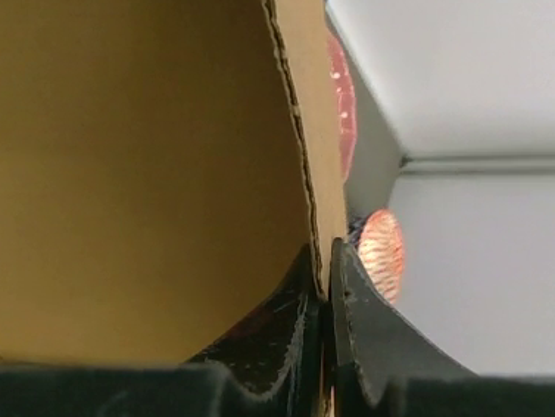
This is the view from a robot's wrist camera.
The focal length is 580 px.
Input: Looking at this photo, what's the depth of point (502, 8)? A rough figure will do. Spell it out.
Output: Twenty-three inches.
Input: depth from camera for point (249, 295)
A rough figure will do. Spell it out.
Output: Eight inches.
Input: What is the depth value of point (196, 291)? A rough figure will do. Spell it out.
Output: Eight inches.
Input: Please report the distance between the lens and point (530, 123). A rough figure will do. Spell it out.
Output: Twenty-eight inches.
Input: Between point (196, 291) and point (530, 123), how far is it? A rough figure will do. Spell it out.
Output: Twenty-five inches.
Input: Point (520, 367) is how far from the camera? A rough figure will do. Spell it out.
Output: Twenty-five inches.
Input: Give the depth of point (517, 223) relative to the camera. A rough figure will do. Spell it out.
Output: Twenty-nine inches.
